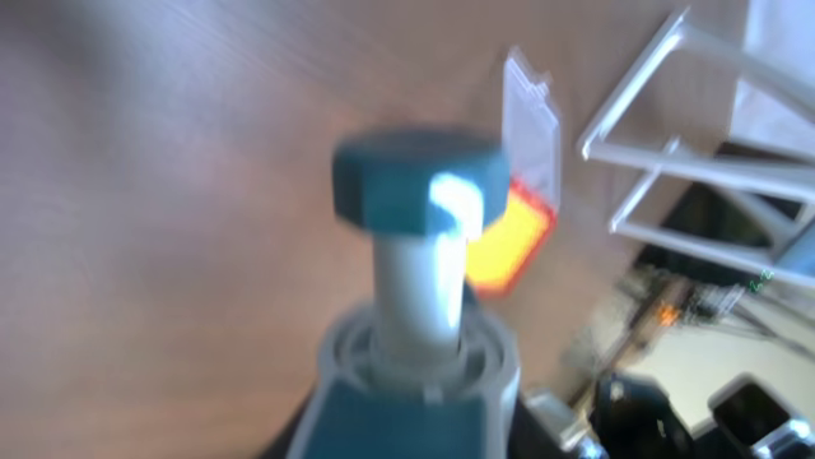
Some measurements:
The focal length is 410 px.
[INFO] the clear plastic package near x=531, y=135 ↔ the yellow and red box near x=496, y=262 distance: 129 mm
